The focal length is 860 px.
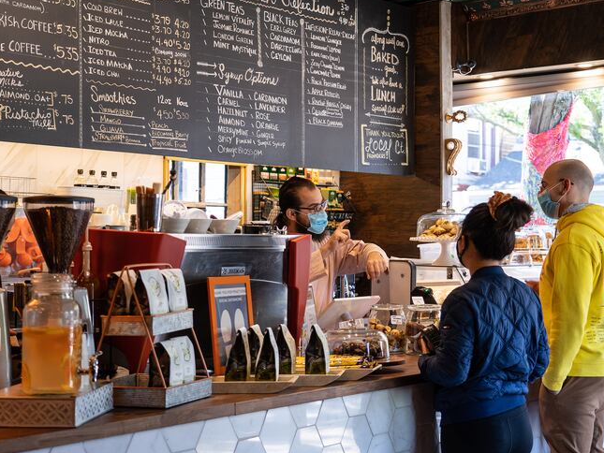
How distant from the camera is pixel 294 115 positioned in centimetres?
570

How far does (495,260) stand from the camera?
9.09 feet

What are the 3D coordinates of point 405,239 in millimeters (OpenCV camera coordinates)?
(815, 100, 6749)

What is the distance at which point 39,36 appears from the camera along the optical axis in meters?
4.47

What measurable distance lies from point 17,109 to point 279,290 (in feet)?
6.85

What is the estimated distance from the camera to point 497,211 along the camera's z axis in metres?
2.75

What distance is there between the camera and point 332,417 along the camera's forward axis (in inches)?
102

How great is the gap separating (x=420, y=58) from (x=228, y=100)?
1.87 meters

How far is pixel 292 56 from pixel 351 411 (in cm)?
348

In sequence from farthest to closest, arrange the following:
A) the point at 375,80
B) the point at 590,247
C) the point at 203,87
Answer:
1. the point at 375,80
2. the point at 203,87
3. the point at 590,247

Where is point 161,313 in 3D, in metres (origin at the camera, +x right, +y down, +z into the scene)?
(-0.36, 0.22, 2.20)

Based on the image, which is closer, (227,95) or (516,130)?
(227,95)

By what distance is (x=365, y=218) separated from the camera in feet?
23.3

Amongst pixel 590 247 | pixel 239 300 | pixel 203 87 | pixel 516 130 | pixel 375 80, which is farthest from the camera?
pixel 516 130

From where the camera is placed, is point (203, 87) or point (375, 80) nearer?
point (203, 87)

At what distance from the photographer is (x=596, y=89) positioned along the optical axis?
6.77 meters

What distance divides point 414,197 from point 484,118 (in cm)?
143

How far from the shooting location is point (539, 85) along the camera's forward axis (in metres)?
6.53

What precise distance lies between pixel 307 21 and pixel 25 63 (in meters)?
2.04

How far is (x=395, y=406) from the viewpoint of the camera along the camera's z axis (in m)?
2.81

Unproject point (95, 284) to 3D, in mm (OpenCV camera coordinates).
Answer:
(-582, 165, 2438)

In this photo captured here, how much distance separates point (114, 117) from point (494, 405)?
2.91 metres

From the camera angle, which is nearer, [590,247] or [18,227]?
[590,247]
